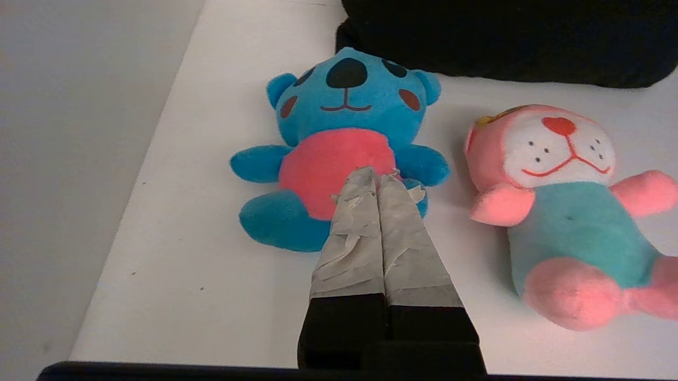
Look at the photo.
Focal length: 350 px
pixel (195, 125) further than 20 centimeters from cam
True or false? True.
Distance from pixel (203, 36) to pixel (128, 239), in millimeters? 262 millimeters.
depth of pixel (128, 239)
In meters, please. 0.251 meters.
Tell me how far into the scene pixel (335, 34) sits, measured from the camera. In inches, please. 16.8 inches.
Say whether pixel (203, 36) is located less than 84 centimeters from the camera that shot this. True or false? True.
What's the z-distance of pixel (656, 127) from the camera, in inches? 15.6 inches.
